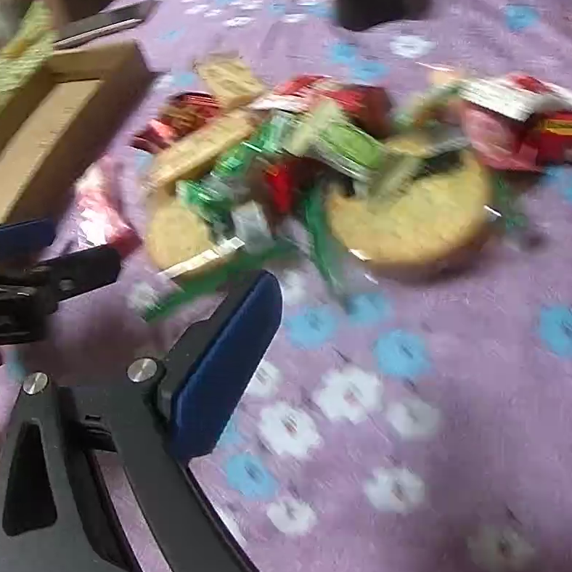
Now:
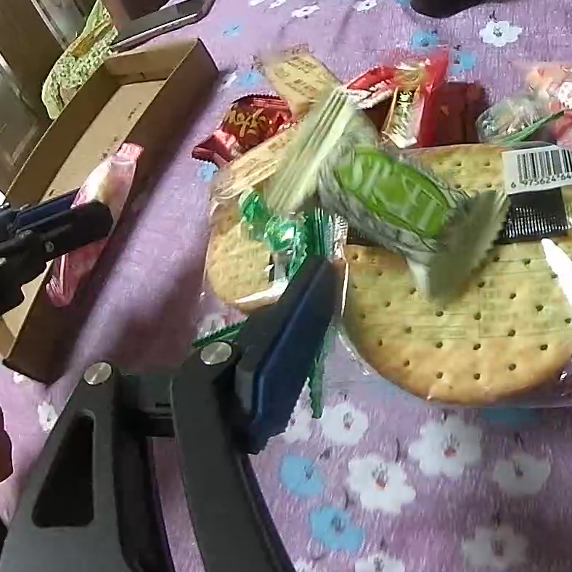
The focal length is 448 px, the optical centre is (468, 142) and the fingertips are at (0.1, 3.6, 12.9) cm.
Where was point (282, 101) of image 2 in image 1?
[212, 98]
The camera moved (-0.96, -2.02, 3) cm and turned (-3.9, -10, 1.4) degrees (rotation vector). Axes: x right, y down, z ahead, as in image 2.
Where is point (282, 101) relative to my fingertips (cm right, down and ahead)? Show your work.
In image 1: (212, 98)
Lens distortion: too large to triangulate
Depth ~ 27.1 cm
Right of the camera ~ -12.0 cm
Down from the camera ~ -2.7 cm
Offset = (right, down, depth) - fingertips = (-12.0, -2.7, 27.1) - (0.1, 3.6, 12.9) = (-12.1, -6.3, 14.2) cm
Between the fingers? no
